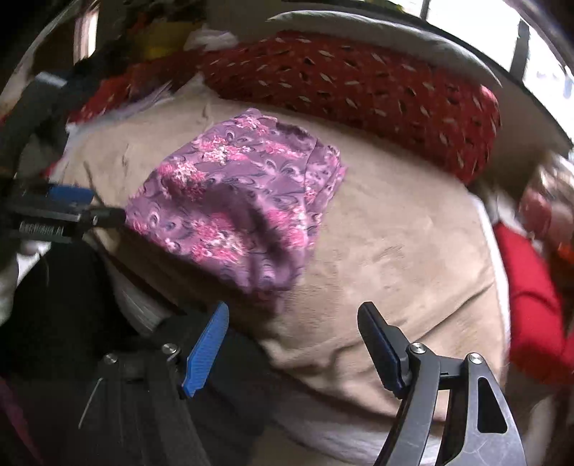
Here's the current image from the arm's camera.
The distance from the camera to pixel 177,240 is 191 millimeters.
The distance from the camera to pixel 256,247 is 201 millimeters.
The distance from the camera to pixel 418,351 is 66 millimeters.
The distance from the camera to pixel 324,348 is 181 millimeters.
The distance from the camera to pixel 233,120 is 319 millimeters.
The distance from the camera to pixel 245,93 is 628 millimeters.
